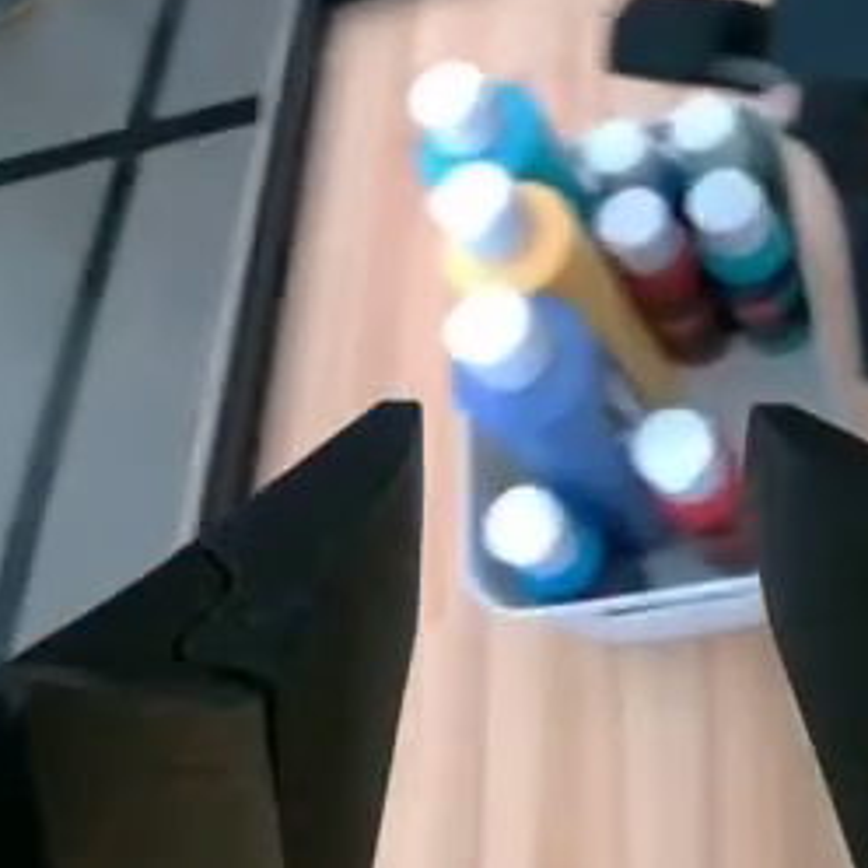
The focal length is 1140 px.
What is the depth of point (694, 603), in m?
0.388
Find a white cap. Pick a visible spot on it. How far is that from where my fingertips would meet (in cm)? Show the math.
Where the fingertips would meet: at (594, 464), depth: about 11.0 cm
White cap: at (491, 330), depth: about 35.0 cm
Ahead = object depth - fingertip depth = 35.0 - 11.0 = 24.0 cm
Right of the fingertips: about -0.9 cm
Down from the fingertips: about 0.1 cm
Straight-line distance = sqrt(ahead^2 + right^2 + down^2) = sqrt(24.0^2 + (-0.9)^2 + 0.1^2) = 24.0 cm
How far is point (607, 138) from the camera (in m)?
0.445
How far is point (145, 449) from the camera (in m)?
1.758
